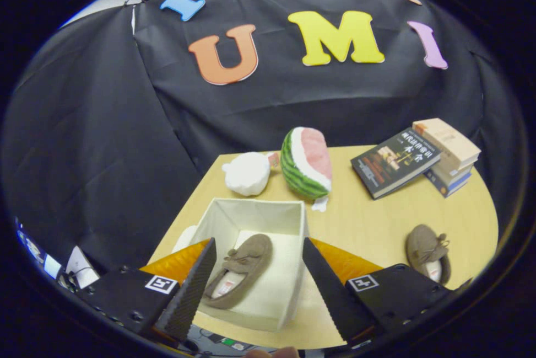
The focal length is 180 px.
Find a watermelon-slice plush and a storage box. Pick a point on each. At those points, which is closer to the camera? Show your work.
Watermelon-slice plush: pixel (307, 171), depth ≈ 45.1 cm
Storage box: pixel (236, 218), depth ≈ 38.9 cm
Comparison: 38.9 < 45.1
Closer: storage box
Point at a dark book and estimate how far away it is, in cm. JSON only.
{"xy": [393, 163], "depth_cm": 42.6}
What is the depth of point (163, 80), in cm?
71.9
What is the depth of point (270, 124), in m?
0.797
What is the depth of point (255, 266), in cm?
32.0
